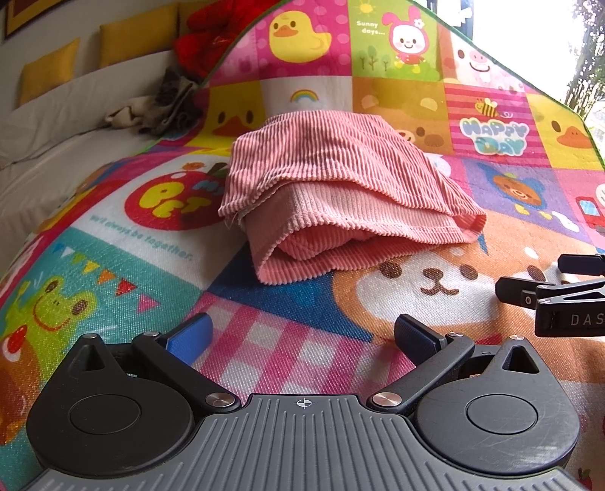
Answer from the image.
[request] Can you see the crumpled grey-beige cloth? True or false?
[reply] True
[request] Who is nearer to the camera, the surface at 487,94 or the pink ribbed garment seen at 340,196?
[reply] Of the surface at 487,94 and the pink ribbed garment seen at 340,196, the shallower in depth is the pink ribbed garment seen at 340,196.
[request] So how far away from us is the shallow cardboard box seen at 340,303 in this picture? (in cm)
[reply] I can't spot any shallow cardboard box.
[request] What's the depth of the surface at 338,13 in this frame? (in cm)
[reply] The scene depth at the surface at 338,13 is 41.0 centimetres.
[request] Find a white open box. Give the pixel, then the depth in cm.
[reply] The camera can't see the white open box from here.
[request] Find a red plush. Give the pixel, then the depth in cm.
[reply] 212,34, 77.2 centimetres
